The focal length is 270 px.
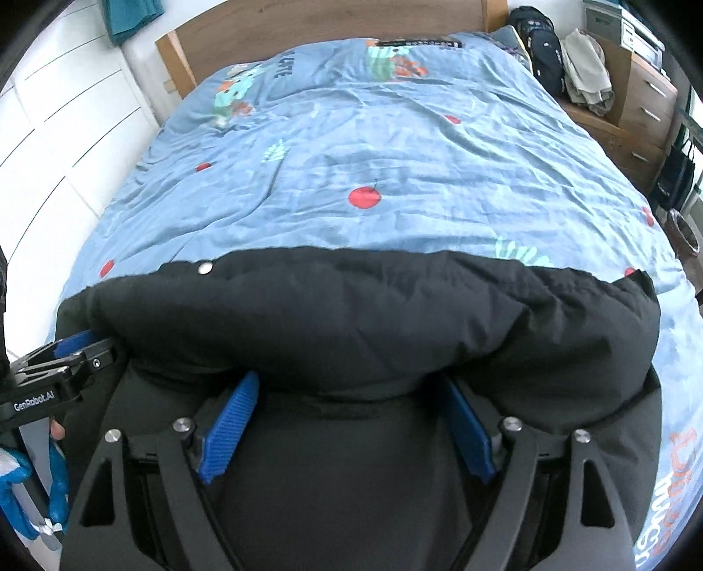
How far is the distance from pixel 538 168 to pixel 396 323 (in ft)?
1.332

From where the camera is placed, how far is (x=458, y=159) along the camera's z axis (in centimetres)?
33.0

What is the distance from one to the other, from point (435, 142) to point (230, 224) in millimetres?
336

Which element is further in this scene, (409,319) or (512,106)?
(512,106)

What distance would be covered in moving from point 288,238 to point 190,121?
0.823m

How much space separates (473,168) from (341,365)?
13.73 inches

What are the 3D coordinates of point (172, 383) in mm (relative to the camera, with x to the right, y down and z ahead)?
(-93, 46, 116)

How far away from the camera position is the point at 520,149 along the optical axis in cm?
32.8

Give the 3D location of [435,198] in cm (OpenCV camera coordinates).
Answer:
(10.6, -11.7, 29.9)

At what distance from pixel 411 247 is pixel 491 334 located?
0.591ft

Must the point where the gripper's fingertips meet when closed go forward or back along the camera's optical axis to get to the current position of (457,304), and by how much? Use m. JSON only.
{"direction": "back", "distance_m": 0.029}

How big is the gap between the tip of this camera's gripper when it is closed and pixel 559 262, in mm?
264

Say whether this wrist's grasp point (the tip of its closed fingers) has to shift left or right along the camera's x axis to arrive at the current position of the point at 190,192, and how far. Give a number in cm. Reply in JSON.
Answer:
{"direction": "left", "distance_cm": 31.0}

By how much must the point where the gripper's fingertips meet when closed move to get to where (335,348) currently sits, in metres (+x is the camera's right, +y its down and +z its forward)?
(-0.005, -0.018, -0.034)

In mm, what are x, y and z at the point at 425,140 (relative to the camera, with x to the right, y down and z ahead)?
(124, -247, 366)

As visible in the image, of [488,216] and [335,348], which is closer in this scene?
[335,348]

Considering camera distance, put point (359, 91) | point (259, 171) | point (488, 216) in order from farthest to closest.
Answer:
point (359, 91)
point (259, 171)
point (488, 216)

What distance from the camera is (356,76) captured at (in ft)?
1.955

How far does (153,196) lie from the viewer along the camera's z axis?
0.481 m

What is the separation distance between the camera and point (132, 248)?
0.394m

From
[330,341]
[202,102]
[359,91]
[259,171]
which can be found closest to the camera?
[330,341]

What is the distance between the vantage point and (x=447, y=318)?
0.321 ft

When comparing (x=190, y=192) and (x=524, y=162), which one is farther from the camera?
(x=190, y=192)

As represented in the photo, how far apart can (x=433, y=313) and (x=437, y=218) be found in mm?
215

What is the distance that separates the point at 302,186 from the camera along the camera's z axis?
0.360 metres

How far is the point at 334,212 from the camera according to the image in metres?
0.316

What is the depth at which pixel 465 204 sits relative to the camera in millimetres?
288
